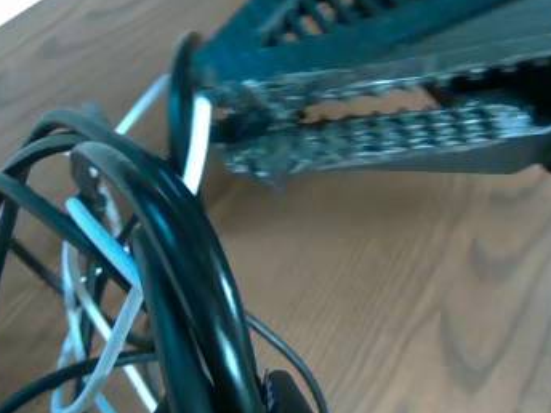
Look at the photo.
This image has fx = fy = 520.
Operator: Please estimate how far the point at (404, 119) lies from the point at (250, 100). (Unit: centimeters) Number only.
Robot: 4.1
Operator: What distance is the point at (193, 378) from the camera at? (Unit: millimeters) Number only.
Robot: 70
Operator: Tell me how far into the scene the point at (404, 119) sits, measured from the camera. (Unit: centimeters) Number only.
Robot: 12.6
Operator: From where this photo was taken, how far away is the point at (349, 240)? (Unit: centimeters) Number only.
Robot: 42.1
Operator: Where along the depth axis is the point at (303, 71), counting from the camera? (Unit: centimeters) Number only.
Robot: 10.0
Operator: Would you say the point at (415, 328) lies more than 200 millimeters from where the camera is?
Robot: yep
